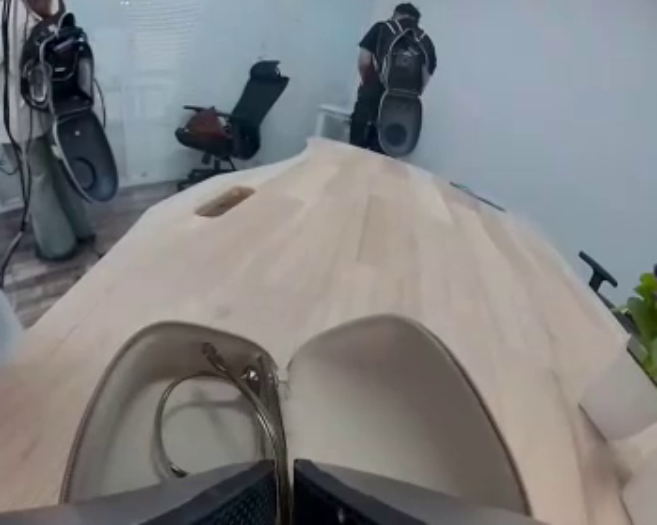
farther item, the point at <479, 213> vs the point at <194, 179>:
the point at <194, 179>
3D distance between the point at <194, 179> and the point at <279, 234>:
87 inches
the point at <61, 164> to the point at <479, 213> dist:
58 inches
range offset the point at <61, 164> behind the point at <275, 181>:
17 inches
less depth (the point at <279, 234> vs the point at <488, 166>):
the point at <279, 234>
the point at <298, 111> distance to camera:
106 inches
